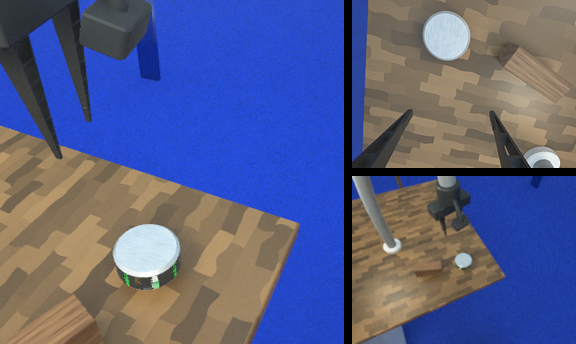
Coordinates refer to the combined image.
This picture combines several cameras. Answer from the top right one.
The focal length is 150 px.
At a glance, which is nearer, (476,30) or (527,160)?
(476,30)

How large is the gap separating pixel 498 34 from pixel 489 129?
222 mm

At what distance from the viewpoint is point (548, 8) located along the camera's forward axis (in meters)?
0.280

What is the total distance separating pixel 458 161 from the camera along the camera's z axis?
42.0 centimetres

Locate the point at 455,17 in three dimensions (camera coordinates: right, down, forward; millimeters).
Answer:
(-14, -112, 259)

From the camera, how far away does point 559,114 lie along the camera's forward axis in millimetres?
359

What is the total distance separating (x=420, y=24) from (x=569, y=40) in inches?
11.50

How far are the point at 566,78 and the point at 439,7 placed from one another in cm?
29.7

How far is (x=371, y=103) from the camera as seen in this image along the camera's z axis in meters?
0.364

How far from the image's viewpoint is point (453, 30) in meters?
0.266

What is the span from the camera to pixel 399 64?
12.89 inches

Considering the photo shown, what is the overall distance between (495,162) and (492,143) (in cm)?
6.6

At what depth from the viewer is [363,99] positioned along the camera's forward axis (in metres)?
1.401

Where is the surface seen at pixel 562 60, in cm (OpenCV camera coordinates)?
(20.3, -4.8, 31.4)

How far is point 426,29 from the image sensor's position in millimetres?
267

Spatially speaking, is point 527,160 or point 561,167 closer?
point 527,160

